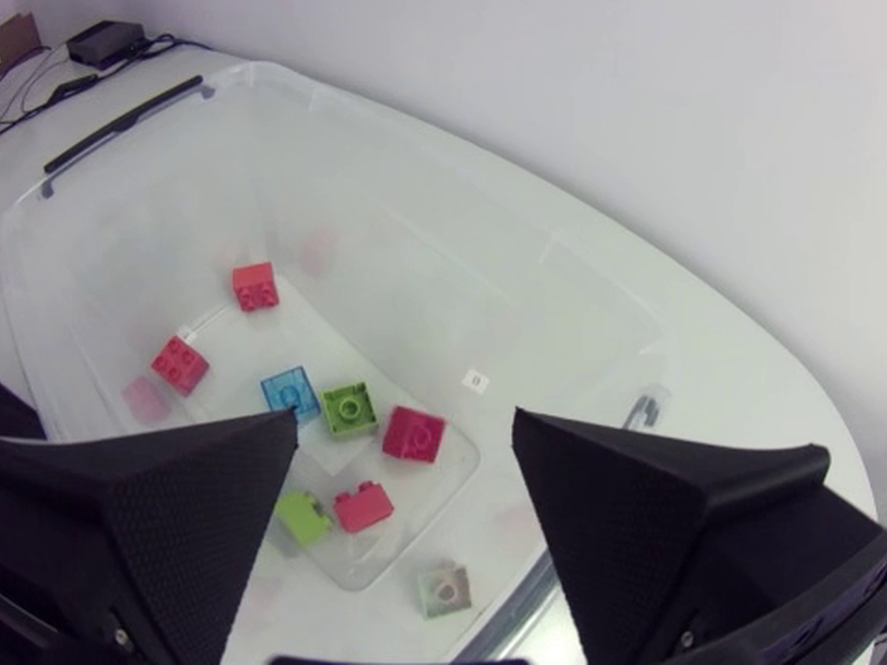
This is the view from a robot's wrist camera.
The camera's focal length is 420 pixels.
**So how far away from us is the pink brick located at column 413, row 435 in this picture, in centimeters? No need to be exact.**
approx. 26 cm

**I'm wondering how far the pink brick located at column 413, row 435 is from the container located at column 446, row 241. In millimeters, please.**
approx. 130 mm

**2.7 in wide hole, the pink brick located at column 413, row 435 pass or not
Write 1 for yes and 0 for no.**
1

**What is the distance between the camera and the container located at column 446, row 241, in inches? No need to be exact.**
approx. 8 in

